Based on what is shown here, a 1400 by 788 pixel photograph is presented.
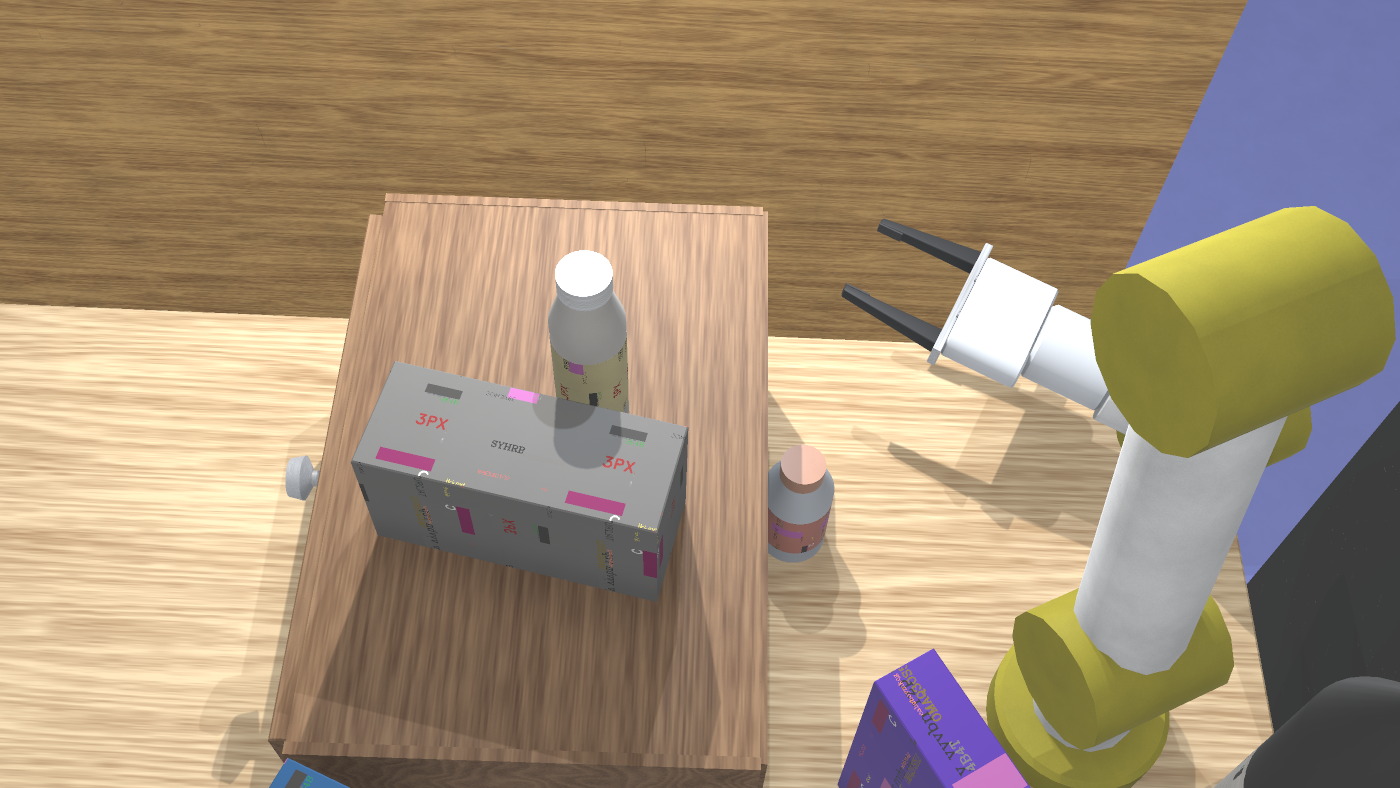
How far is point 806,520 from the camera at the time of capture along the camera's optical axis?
0.954 m

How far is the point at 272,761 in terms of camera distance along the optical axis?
924 mm

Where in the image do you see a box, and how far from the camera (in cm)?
[524, 479], 73.2 cm

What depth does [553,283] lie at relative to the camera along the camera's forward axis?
904 millimetres

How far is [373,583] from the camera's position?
0.792 m

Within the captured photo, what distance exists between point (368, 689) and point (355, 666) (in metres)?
0.015

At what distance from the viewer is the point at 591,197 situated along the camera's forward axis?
4.277 ft

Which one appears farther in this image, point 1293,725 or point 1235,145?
point 1235,145

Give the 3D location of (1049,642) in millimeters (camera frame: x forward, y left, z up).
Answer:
(824, -202, -144)

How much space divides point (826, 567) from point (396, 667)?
350mm

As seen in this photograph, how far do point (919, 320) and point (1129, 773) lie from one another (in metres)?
0.323

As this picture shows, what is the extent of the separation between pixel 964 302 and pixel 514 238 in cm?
31.1

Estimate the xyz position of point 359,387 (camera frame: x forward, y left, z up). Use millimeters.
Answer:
(859, 205, 4)

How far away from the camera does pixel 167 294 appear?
145.6 centimetres

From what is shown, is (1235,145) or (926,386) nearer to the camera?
(926,386)

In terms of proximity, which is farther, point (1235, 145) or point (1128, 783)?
point (1235, 145)

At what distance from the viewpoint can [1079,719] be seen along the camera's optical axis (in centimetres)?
82.3

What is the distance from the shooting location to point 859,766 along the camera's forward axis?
861 millimetres
